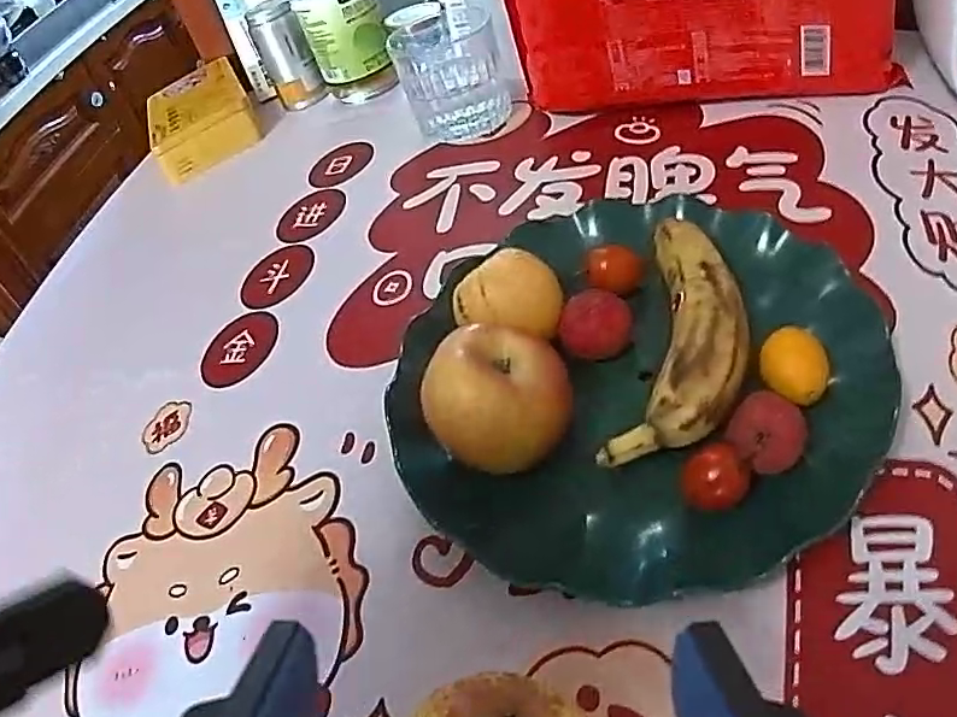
Question: how wide is the apple at (493, 393), more than 0.1 metres?
Answer: no

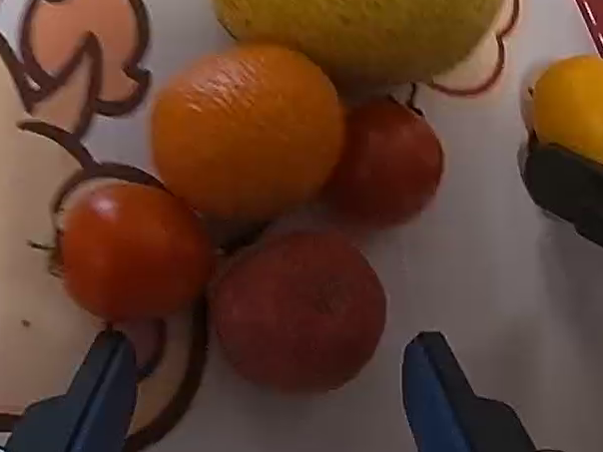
Question: how wide is the rough red fruit at (301, 310), more than 0.08 metres?
Answer: no

